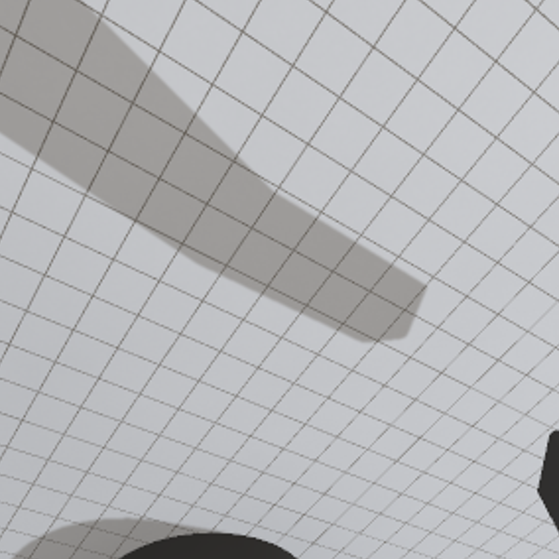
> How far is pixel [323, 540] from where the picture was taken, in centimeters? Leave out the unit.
14.8
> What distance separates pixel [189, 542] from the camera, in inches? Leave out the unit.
5.5
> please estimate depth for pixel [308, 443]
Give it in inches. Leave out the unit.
5.1
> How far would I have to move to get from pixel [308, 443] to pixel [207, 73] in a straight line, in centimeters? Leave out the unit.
7.7
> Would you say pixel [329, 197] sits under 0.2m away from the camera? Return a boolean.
True
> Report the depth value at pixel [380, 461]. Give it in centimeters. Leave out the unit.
13.4
